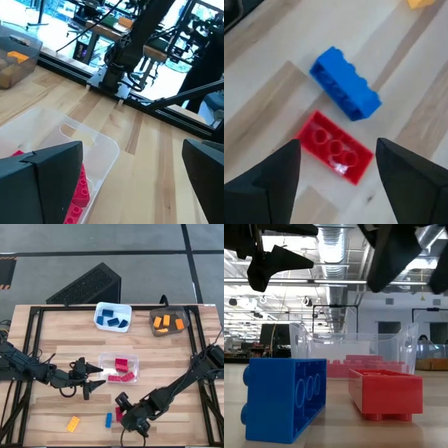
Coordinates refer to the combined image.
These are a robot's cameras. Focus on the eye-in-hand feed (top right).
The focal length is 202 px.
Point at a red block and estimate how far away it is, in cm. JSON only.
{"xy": [334, 148], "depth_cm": 16.6}
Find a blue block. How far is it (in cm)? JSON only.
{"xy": [344, 83], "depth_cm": 16.4}
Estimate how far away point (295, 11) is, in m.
0.193
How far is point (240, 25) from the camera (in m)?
0.178
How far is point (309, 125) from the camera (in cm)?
16.3
